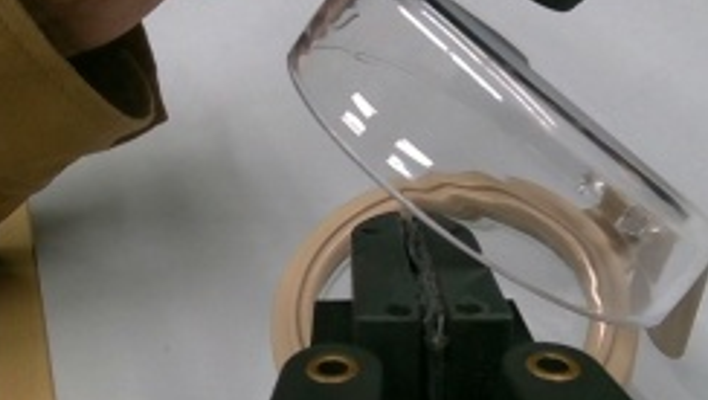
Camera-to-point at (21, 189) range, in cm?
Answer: 23.1 cm.
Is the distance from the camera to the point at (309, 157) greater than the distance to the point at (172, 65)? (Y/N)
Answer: N.
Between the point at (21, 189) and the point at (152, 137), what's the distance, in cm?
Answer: 11.3 cm.
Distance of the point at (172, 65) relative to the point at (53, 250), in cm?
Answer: 14.2 cm.
